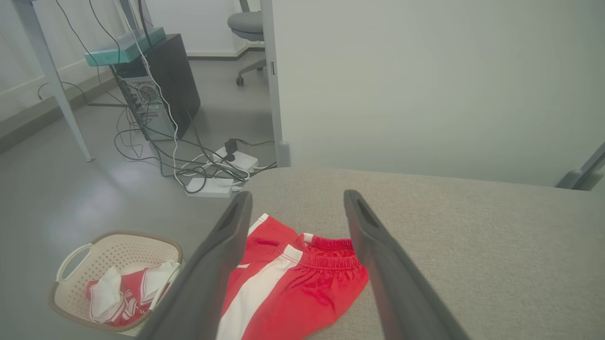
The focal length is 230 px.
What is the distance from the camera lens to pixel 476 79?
0.59 m

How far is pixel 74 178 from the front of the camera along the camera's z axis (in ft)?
3.80

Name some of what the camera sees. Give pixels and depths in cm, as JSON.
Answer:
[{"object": "beige basket", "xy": [132, 235], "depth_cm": 66.7}, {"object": "power strip", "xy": [213, 188], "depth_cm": 101.7}, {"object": "garment", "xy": [302, 288], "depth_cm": 27.9}]

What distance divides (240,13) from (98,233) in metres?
2.17

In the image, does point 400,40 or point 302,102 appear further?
point 302,102

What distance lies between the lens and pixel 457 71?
0.58m

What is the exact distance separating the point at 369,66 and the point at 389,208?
1.355ft

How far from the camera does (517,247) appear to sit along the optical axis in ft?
1.10

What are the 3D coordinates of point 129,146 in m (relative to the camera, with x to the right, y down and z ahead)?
(-1.030, -0.209, 1.359)

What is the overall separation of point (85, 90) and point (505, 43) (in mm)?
2802

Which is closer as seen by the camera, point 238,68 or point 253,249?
point 253,249

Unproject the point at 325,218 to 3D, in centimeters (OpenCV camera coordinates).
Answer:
(4.0, 6.3, 40.0)

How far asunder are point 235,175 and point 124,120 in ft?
3.93

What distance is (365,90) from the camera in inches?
26.07

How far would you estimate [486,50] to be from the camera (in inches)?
21.34

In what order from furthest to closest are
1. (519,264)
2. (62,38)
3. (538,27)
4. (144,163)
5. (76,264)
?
(62,38)
(144,163)
(76,264)
(538,27)
(519,264)

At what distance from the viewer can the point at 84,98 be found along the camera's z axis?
6.348ft

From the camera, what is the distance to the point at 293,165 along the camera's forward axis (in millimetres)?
895
